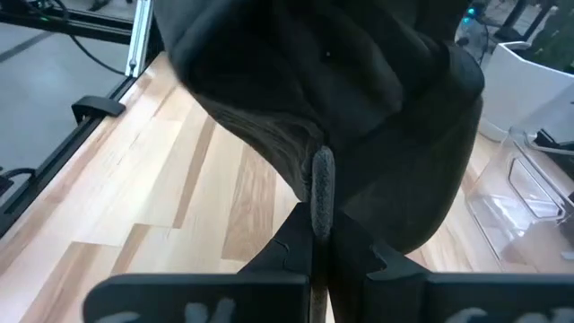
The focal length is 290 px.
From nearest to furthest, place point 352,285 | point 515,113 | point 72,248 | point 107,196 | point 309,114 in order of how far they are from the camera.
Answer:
point 352,285, point 309,114, point 72,248, point 107,196, point 515,113

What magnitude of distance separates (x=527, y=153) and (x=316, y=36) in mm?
323

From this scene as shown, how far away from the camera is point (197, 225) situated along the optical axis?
0.950 feet

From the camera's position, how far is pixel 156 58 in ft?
1.703

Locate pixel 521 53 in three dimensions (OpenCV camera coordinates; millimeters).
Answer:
(388, -181, 479)

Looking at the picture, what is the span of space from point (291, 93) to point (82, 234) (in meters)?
0.268

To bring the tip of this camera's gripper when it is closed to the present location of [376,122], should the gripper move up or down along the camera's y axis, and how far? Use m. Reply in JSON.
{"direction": "up", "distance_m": 0.032}

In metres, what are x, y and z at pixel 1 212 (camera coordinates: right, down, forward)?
(-0.253, 0.044, 0.255)

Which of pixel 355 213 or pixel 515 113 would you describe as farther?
pixel 515 113

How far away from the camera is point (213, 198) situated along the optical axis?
0.318 m

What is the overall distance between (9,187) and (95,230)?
86 mm

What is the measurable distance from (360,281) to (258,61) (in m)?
0.066

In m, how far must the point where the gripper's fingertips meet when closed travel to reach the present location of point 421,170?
0.044

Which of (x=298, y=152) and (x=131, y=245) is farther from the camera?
(x=131, y=245)

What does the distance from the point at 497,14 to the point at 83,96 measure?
479.8 cm

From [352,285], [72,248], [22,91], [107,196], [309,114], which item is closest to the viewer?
[352,285]

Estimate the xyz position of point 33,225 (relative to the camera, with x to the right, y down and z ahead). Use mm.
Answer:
(-228, 56, 258)

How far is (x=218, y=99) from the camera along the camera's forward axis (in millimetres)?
89

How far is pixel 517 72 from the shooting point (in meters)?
0.460

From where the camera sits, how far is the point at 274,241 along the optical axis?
7.3 centimetres

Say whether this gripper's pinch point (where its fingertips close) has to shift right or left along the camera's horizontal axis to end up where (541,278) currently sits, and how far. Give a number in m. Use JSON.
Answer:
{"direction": "right", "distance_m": 0.021}

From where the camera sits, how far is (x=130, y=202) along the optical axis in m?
0.294

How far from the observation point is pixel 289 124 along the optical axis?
8.8cm

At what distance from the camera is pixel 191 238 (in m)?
0.278

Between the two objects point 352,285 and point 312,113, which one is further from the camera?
point 312,113

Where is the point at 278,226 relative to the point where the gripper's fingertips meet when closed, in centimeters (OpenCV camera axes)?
(-2.1, 4.9, 19.7)

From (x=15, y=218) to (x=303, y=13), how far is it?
1.045 feet
